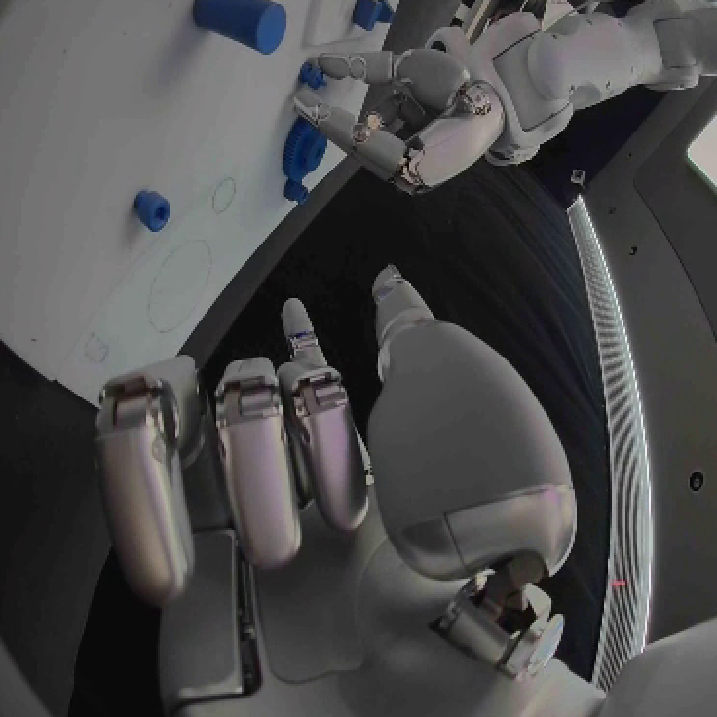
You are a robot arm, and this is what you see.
- In this picture, how far from the camera is the surface at (166, 234)?
- The camera's distance to the surface at (166, 234) comes out to 0.123 meters.
- Quick one: depth of the surface at (277, 149)?
- The depth of the surface at (277, 149) is 0.187 meters.
- Between the surface at (228, 197) and the surface at (373, 36), which is nearer the lens?
- Weighing the surface at (373, 36) against the surface at (228, 197) for camera distance, the nearer is the surface at (228, 197).
- Checking: how far is the surface at (228, 197) from the surface at (373, 36)?
- In the real scene, the surface at (228, 197) and the surface at (373, 36) are separated by 0.209 meters, point to point.
- So how far away from us is the surface at (178, 108) in this picture?
- The camera sees the surface at (178, 108) at a depth of 0.079 meters.
- Let me know whether the surface at (351, 98) is farther from the camera than 0.1 meters.
- Yes
- Need depth of the surface at (166, 131) from the camera.
- The estimated depth of the surface at (166, 131) from the camera is 0.081 meters.
